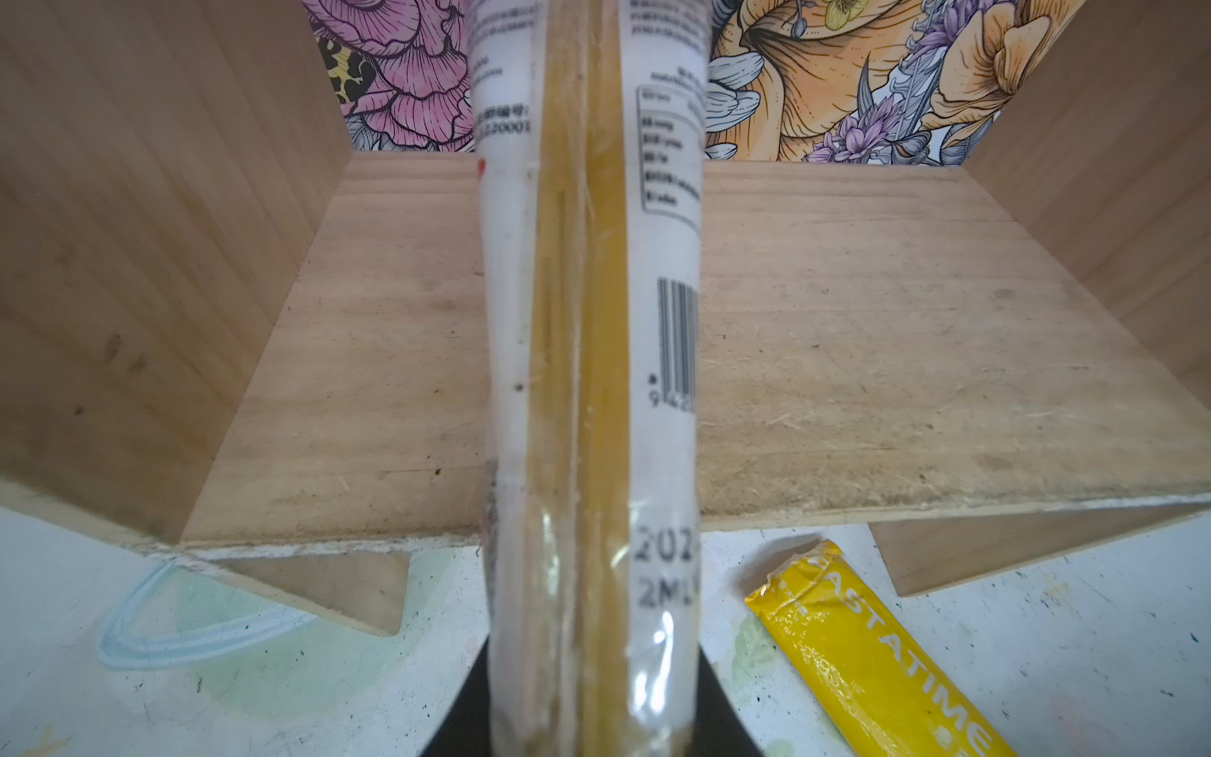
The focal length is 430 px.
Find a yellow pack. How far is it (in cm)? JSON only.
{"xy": [893, 703], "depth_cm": 26.4}
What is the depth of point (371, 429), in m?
0.144
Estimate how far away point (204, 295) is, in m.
0.132
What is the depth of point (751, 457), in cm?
14.8
